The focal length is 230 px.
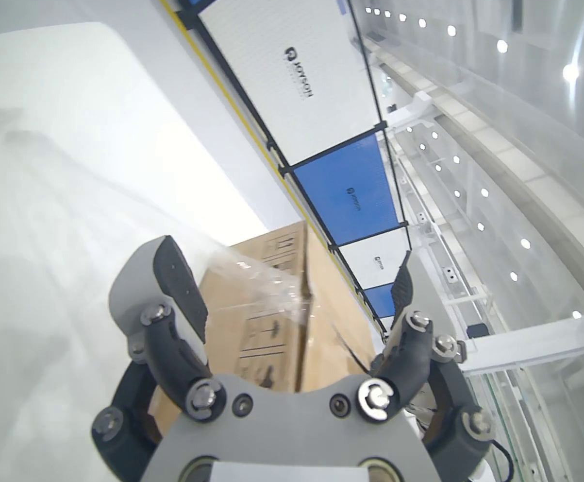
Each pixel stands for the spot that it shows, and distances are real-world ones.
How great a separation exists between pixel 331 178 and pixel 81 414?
2640 mm

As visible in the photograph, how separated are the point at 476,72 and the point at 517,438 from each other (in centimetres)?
1298.7

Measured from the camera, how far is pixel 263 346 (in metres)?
0.202

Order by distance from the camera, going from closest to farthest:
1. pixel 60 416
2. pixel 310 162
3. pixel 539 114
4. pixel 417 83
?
pixel 60 416 → pixel 310 162 → pixel 539 114 → pixel 417 83

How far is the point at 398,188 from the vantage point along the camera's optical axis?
105.81 inches

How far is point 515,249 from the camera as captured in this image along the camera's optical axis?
7393 millimetres

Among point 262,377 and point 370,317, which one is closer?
point 262,377

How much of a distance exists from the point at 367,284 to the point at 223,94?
138.38 inches

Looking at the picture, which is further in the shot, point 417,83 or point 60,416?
point 417,83

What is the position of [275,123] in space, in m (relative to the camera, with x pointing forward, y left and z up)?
(2.163, 0.154, 1.102)

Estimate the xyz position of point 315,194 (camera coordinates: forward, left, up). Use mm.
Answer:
(2759, -286, 557)

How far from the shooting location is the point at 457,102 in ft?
31.690

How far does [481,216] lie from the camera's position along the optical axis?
336.58 inches

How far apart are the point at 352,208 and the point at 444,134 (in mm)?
10073

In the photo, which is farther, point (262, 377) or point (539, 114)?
point (539, 114)

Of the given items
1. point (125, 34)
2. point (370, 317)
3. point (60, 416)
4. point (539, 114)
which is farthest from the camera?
point (539, 114)

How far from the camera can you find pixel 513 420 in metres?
6.254

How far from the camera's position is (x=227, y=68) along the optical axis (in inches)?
72.11

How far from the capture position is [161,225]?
294mm

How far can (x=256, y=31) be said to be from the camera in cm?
164.5

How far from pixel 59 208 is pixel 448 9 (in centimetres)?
1468.1

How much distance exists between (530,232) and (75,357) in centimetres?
1021.2

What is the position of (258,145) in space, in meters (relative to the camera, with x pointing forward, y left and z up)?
(2.177, 0.314, 0.900)
